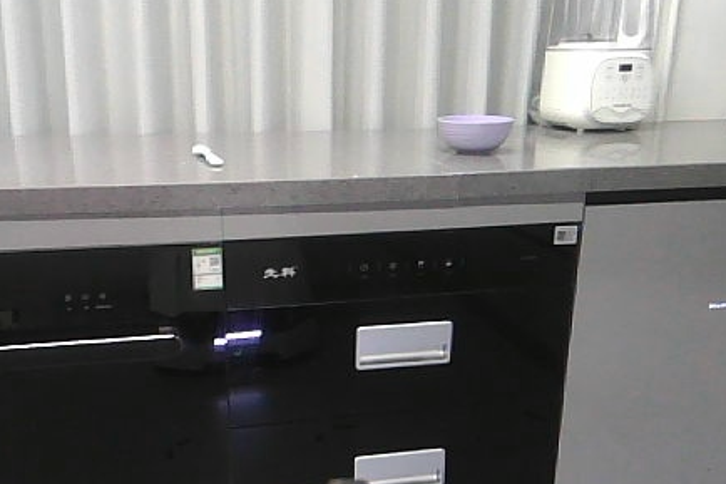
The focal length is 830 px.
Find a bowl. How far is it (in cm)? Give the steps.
Position in the image: (469, 131)
Edges: (440, 133), (507, 133)
Span in pixels = 507 - 440 = 67 px
True span ≈ 12.3 cm
Distance = focal length × true span / span in pixels = 830 × 12.3 / 67 = 152.4 cm
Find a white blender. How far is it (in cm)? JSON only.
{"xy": [598, 84], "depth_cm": 167.8}
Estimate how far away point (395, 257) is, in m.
1.27
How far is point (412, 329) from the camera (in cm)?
133.1
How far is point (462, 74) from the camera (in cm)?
184.6
